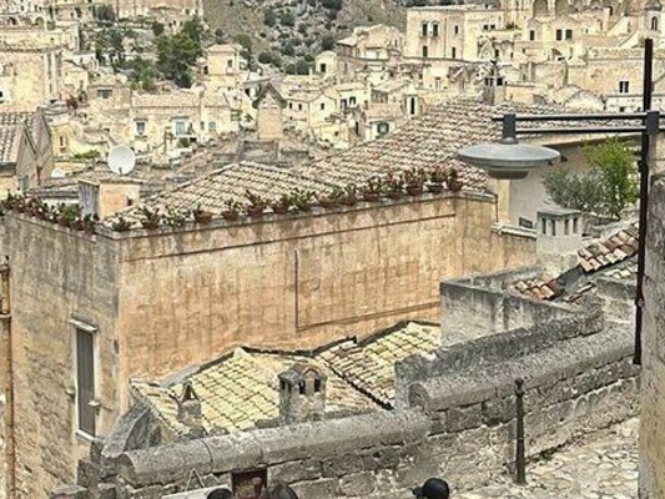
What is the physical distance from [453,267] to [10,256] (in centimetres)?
474

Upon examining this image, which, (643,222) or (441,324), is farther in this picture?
(441,324)

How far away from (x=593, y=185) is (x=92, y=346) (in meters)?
14.8

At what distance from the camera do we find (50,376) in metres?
14.6

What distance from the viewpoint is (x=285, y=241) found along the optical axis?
46.6ft

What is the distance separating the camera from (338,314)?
48.5 feet

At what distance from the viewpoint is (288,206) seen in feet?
46.4

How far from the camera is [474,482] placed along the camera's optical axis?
9447mm

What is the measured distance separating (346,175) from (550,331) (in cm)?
937

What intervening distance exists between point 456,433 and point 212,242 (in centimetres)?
498

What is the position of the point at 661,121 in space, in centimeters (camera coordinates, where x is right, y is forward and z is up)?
(123, 542, 48)

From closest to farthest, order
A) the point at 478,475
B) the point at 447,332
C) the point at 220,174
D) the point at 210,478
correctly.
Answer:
the point at 210,478 → the point at 478,475 → the point at 447,332 → the point at 220,174

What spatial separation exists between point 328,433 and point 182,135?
64.6m

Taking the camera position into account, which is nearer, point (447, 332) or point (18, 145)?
point (447, 332)

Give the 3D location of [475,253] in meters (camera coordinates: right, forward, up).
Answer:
(1.57, 15.91, -0.05)

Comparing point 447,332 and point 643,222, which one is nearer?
point 643,222

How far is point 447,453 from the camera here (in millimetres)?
9157

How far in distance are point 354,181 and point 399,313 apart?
4.17 metres

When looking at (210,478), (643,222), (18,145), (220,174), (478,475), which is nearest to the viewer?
(643,222)

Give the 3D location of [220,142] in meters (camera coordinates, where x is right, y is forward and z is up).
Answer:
(-3.42, 44.08, 3.25)

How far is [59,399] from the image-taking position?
571 inches

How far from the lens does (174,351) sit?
13587 millimetres

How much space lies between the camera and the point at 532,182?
54.7 ft
